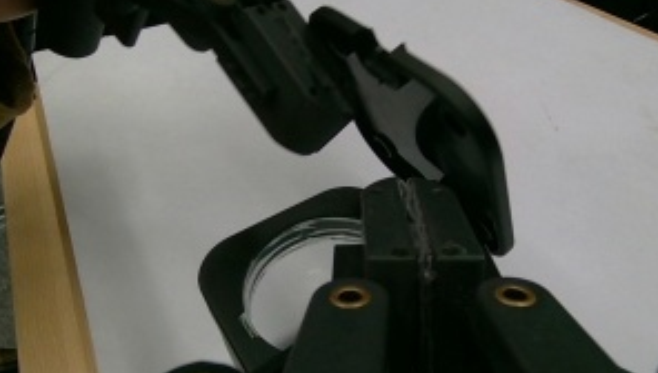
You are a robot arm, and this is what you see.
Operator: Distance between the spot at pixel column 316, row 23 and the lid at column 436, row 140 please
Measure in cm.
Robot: 5.5
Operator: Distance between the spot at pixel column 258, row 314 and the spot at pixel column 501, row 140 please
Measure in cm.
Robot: 20.2
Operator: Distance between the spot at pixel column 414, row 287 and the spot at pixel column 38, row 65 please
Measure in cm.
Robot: 45.0
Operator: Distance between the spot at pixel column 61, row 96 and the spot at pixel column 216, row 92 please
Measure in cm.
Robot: 11.9
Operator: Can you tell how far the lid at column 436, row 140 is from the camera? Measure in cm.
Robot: 11.1
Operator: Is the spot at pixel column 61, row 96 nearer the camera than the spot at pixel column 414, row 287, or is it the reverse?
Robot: spot at pixel column 414, row 287
